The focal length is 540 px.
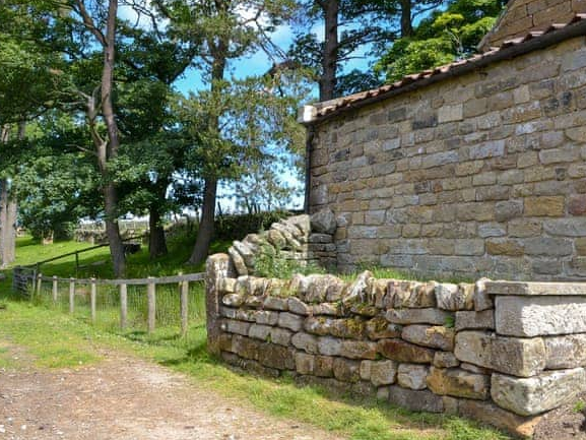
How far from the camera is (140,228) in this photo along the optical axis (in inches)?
1223

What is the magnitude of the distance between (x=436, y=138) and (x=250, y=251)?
3018 millimetres

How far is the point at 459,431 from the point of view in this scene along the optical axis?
3.91m

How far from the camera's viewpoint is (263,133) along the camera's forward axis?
1302 centimetres

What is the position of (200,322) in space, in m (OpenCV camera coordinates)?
(-1.48, 1.64, 8.66)

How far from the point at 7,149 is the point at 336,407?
1600 centimetres

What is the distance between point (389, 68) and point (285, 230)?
907 centimetres

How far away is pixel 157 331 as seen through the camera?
8747 mm

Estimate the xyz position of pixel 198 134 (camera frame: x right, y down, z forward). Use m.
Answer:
(-2.39, -2.15, 13.63)

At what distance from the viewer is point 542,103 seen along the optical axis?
6.40 m

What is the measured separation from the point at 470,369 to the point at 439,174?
391 cm

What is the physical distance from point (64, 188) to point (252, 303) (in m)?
10.7

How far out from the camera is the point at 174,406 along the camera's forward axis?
523 centimetres

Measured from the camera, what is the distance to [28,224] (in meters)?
16.7

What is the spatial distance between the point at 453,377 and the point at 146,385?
3453mm

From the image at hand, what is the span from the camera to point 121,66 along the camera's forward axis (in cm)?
1824

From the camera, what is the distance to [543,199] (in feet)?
20.9

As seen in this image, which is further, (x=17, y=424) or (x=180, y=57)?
(x=180, y=57)

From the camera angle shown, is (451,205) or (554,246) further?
(451,205)

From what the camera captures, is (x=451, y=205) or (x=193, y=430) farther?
(x=451, y=205)

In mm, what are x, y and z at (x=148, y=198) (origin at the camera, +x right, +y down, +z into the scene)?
(-4038, -598, 15106)

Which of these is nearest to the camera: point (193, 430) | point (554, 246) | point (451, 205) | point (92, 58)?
point (193, 430)

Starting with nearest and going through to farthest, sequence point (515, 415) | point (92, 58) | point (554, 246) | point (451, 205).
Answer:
point (515, 415), point (554, 246), point (451, 205), point (92, 58)
